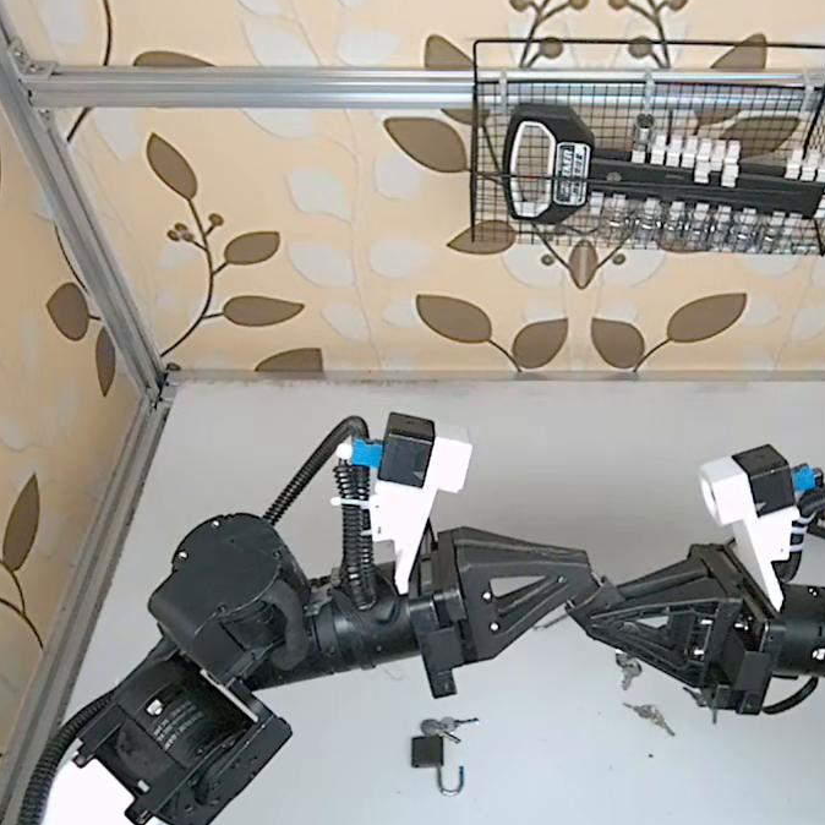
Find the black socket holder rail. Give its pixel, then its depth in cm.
(553, 171), 86.0 cm
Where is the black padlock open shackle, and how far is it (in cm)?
(425, 750), 89.7 cm
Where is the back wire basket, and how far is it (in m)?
(630, 143), 0.829 m
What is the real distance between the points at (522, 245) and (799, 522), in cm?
69.5
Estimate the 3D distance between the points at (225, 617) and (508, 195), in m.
0.579
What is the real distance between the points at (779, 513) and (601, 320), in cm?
72.2
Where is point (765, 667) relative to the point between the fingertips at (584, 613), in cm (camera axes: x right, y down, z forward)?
10.0, 2.6, -2.8
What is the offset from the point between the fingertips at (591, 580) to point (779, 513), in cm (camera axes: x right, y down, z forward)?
10.6, -4.1, -1.9
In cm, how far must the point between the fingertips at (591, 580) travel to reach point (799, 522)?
12.8
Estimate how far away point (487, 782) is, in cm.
88.2
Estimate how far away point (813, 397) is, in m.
1.223
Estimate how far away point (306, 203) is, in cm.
106.3
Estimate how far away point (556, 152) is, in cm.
84.4
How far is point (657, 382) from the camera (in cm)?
124.0
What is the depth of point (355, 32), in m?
0.912
